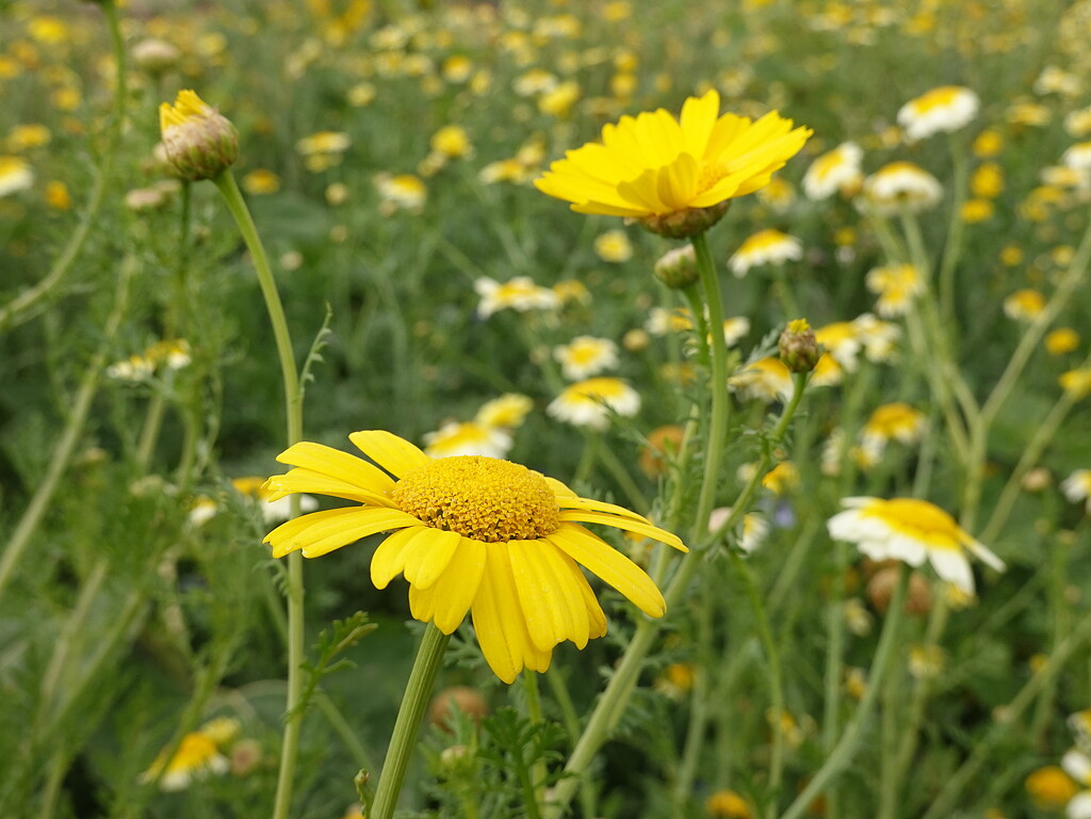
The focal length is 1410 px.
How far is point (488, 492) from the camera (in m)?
0.193
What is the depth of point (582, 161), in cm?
22.2
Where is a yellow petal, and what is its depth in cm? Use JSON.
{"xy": [503, 621], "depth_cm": 17.9}
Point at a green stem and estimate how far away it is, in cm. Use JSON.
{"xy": [715, 387], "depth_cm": 21.8}
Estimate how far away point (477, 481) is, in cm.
19.4
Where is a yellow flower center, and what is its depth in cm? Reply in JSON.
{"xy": [481, 499], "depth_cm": 19.2}
